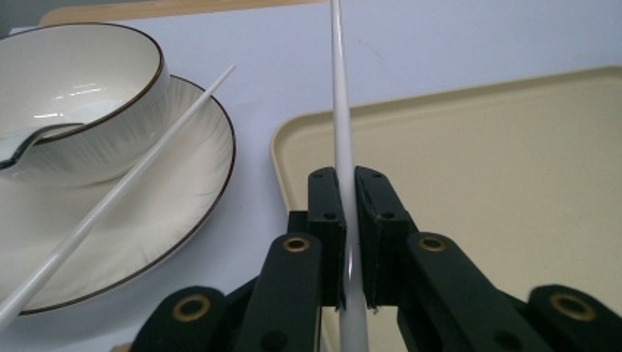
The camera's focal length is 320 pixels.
- Pick the nearer of the beige tray near (x=476, y=147) and the white plate near (x=167, y=220).
a: the white plate
b: the beige tray
- a: the white plate
- The spoon near (x=30, y=143) closer than 22 centimetres to the lens?
a: Yes
b: No
- a: Yes
- Quick one: depth of the surface at (x=170, y=266)?
a: 12.1 centimetres
b: 18.2 centimetres
- b: 18.2 centimetres
